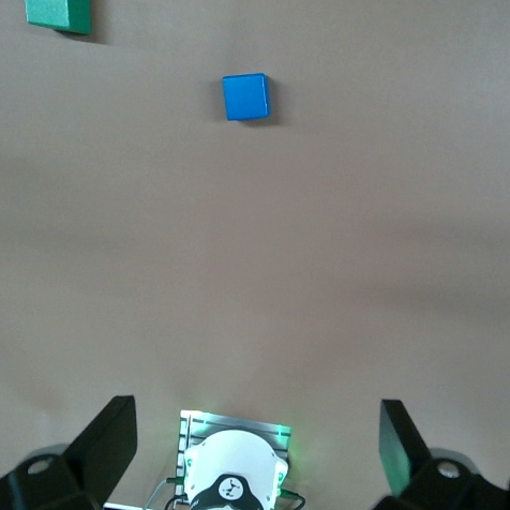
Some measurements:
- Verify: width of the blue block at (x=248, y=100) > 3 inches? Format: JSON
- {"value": false}
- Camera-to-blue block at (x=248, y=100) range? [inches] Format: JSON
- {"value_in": 19.4}
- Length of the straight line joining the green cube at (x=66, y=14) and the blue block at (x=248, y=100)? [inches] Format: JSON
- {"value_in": 8.7}
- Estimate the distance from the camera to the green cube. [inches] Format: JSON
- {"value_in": 18.1}
